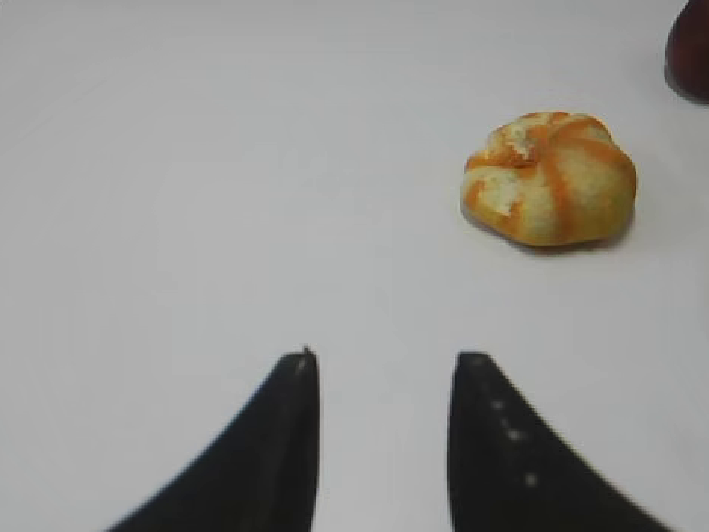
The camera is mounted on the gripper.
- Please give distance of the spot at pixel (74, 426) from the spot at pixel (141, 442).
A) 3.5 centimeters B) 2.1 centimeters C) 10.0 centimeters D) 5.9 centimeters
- A
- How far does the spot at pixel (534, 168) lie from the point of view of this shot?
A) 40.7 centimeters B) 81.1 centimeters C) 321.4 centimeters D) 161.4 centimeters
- A
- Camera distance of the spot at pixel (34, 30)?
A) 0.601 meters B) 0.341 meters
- A
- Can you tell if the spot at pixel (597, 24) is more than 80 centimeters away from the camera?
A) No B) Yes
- A
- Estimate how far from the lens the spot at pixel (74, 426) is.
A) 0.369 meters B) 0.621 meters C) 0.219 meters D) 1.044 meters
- A
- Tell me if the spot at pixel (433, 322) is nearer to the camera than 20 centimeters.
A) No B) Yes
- A
